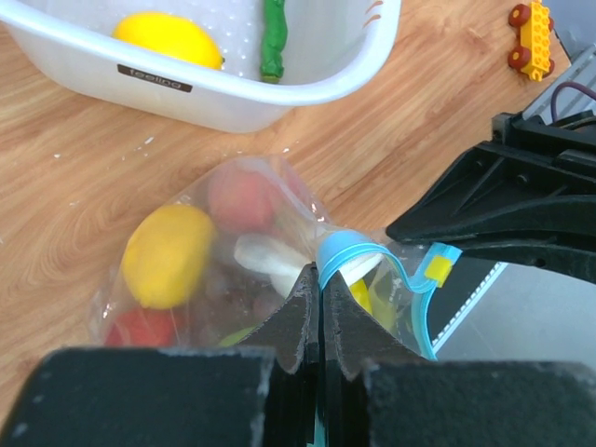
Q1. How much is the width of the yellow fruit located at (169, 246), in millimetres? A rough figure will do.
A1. ~59 mm

